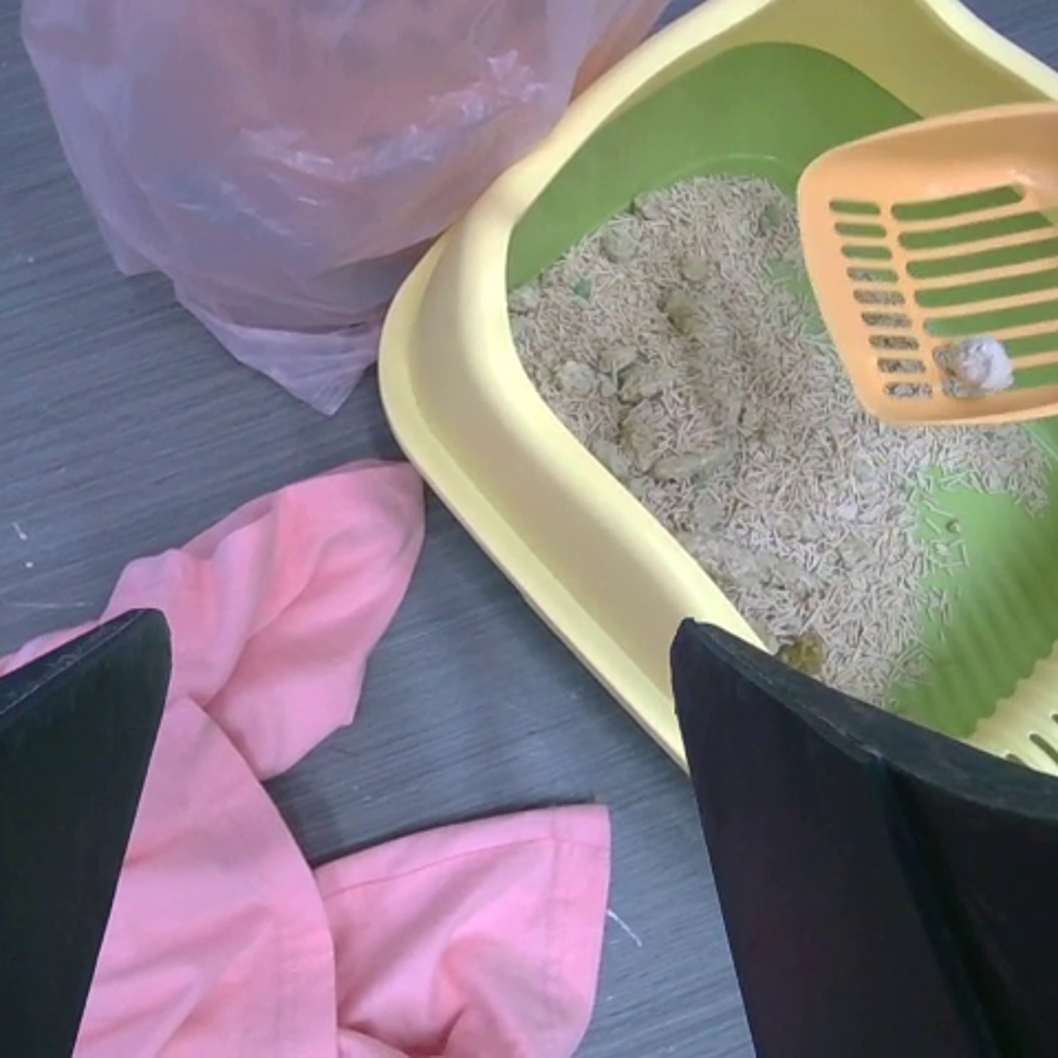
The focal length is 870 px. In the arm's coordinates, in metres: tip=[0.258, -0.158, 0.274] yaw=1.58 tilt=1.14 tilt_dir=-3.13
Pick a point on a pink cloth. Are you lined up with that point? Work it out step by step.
Pink cloth: pixel (446, 942)
Spot straight below the gripper: (418, 711)
Gap right in the picture ≈ 0.013 m
Gap up in the picture ≈ -0.096 m
Picture right, in the arm's axes = (cos(yaw), sin(yaw)) = (cos(1.58), sin(1.58)) = (-0.009, 1.000)
Picture up, in the arm's axes = (-sin(yaw), cos(yaw)) = (-1.000, -0.009)
Move = gap right * picture right + gap up * picture up = 0.013 * (-0.009, 1.000) + (-0.096) * (-1.000, -0.009) = (0.096, 0.014) m
Goal = tip + move = (0.258, -0.158) + (0.096, 0.014) = (0.354, -0.144) m
Distance to move = sqrt(0.096^2 + 0.014^2) = 0.097 m
Lined up (within 0.02 m)? 0.097 >= 0.02, so no
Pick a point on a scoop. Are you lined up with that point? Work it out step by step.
Scoop: pixel (966, 236)
Spot straight below the gripper: (418, 711)
Gap right in the picture ≈ 0.182 m
Gap up in the picture ≈ 0.149 m
Picture right, in the arm's axes = (cos(yaw), sin(yaw)) = (cos(1.58), sin(1.58)) = (-0.009, 1.000)
Picture up, in the arm's axes = (-sin(yaw), cos(yaw)) = (-1.000, -0.009)
Move = gap right * picture right + gap up * picture up = 0.182 * (-0.009, 1.000) + 0.149 * (-1.000, -0.009) = (-0.151, 0.181) m
Goal = tip + move = (0.258, -0.158) + (-0.151, 0.181) = (0.107, 0.023) m
Distance to move = sqrt((-0.151)^2 + 0.181^2) = 0.236 m
Lined up (within 0.02 m)? 0.236 >= 0.02, so no
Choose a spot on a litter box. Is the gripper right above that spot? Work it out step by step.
Litter box: pixel (746, 87)
Spot straight below the gripper: (418, 711)
Gap right in the picture ≈ 0.146 m
Gap up in the picture ≈ 0.277 m
Picture right, in the arm's axes = (cos(yaw), sin(yaw)) = (cos(1.58), sin(1.58)) = (-0.009, 1.000)
Picture up, in the arm's axes = (-sin(yaw), cos(yaw)) = (-1.000, -0.009)
Move = gap right * picture right + gap up * picture up = 0.146 * (-0.009, 1.000) + 0.277 * (-1.000, -0.009) = (-0.278, 0.144) m
Goal = tip + move = (0.258, -0.158) + (-0.278, 0.144) = (-0.020, -0.014) m
Distance to move = sqrt((-0.278)^2 + 0.144^2) = 0.313 m
Lined up (within 0.02 m)? 0.313 >= 0.02, so no
